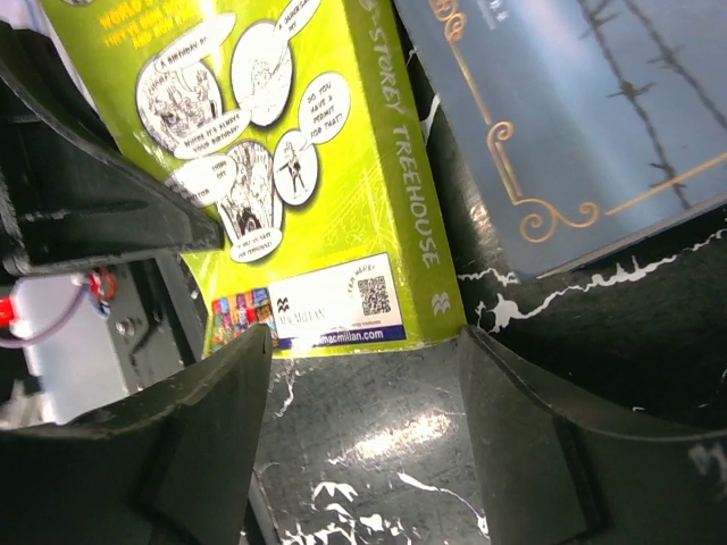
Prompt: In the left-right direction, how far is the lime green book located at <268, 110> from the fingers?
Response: 3.6 cm to the left

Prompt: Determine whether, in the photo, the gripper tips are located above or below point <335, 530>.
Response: above

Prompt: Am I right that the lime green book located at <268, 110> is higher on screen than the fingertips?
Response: yes

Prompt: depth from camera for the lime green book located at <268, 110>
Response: roughly 16.8 cm

